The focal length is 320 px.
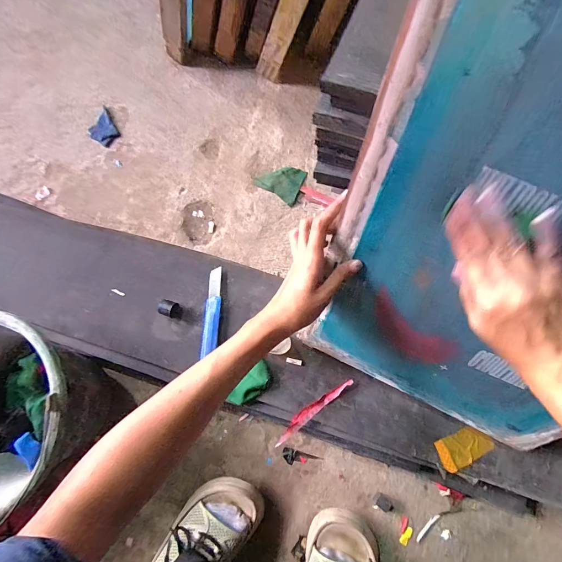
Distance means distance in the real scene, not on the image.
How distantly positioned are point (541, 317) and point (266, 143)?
558mm

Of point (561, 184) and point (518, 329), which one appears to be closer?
point (561, 184)

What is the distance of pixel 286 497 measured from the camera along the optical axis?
47.0cm

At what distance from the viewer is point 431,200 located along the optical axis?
25.6 cm

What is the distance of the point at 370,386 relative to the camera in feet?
1.454

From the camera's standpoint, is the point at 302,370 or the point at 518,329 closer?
the point at 518,329

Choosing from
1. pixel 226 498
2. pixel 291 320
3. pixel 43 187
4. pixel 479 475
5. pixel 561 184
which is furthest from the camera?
pixel 43 187

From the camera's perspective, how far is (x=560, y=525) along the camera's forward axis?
1.339 feet

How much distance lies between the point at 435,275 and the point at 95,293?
1.629 feet

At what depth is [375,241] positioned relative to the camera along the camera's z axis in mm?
301

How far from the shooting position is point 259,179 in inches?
24.55

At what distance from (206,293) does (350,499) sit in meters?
0.390

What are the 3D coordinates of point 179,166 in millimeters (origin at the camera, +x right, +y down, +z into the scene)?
(-189, -214, 661)

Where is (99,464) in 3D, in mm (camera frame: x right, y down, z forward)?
(-133, 138, 241)

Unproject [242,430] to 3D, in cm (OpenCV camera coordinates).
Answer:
(-6.1, 24.7, 51.2)

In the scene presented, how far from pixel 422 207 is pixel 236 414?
1.404 feet

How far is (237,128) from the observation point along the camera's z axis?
665 millimetres

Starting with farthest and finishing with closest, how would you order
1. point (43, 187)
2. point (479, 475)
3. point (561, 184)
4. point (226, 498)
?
point (43, 187)
point (226, 498)
point (479, 475)
point (561, 184)

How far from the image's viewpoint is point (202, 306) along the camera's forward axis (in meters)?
0.507

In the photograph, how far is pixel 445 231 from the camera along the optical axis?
0.263 meters

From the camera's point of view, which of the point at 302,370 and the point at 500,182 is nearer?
the point at 500,182

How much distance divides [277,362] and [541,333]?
32.7cm

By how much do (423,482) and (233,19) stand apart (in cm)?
84.4
